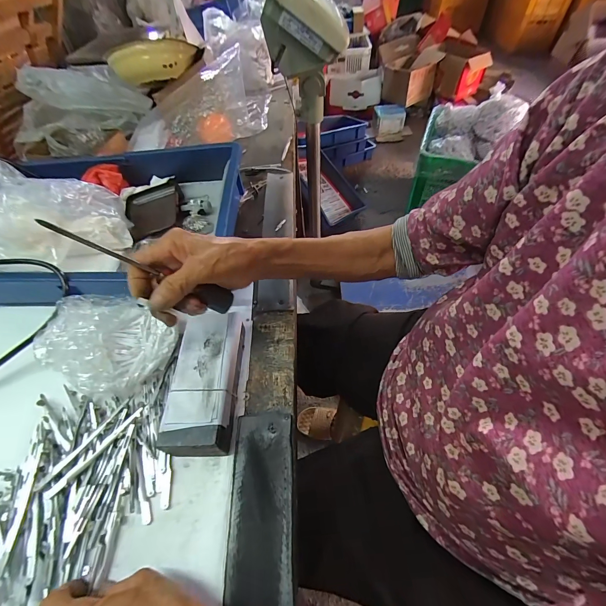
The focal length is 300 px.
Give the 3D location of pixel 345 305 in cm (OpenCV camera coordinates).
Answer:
(8.2, 0.5, 58.6)

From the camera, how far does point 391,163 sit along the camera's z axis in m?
1.872

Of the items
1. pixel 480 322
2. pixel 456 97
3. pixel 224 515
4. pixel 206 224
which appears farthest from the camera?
pixel 456 97

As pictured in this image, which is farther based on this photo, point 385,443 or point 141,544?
point 385,443

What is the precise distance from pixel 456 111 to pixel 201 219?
4.276 ft

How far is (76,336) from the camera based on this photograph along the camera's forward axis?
1.078 ft

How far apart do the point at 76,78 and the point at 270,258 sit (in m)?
0.879

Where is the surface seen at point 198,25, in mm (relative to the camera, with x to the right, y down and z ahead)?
(-439, -1159, 1254)

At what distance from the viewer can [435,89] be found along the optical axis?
76.19 inches

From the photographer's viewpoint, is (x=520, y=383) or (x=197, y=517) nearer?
(x=520, y=383)

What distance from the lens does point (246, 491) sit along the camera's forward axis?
278 mm

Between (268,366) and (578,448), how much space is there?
0.280 meters

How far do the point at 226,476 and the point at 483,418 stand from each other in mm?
237

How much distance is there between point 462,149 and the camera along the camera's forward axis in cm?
118.1

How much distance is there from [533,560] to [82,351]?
442mm

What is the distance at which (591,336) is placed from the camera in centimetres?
15.8

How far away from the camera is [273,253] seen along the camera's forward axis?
0.979 ft

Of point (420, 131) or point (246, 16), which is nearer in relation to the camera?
point (246, 16)

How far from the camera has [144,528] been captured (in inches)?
10.80

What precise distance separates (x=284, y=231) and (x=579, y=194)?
404 mm

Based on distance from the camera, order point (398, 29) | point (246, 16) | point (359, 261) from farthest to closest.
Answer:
point (398, 29) > point (246, 16) > point (359, 261)

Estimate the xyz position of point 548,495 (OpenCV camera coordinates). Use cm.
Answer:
(13.9, 10.9, 16.9)

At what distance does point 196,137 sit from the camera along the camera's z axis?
0.590m
